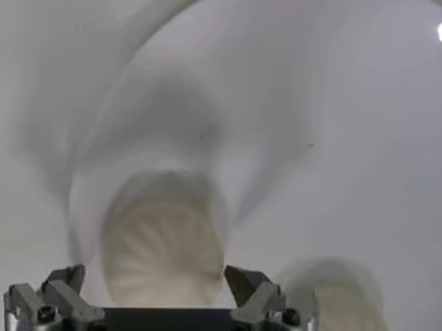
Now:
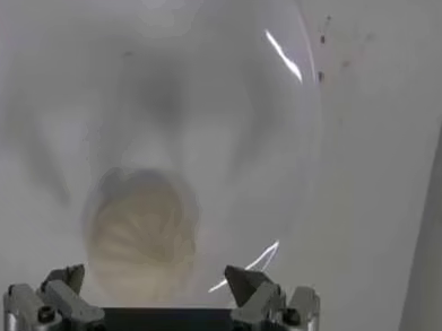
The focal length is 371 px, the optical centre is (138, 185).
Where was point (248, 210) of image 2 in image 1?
[441, 299]
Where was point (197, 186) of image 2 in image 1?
[382, 274]
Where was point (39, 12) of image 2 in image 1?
[222, 108]
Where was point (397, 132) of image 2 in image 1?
out of view
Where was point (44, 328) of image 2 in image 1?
on the gripper
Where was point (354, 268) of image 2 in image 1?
out of view
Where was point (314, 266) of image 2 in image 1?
out of view
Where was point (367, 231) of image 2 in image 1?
out of view
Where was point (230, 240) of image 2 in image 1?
out of view
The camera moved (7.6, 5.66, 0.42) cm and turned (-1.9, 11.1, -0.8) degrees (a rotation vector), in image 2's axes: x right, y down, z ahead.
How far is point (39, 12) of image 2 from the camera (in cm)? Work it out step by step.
Same point in image 1: (222, 108)
Lens distortion: small
Corrected for the turn = (222, 108) rotated by (1.9, -11.1, 0.8) degrees = (150, 98)
Parallax in x = 150 - 39 = 111 px
Pixels from centre = 150 - 138 = 12 px
Depth = (focal length * move right - pixels from centre * move ahead) / parallax = (371 * 7.6 - 12 * 0.42) / 111 = (2819.6 - 5.04) / 111 = 2814.56 / 111 = 25.4 cm
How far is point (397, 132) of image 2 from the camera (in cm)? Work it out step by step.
Same point in image 1: out of view, so can't triangulate
Depth by eye ≈ 34.4 cm
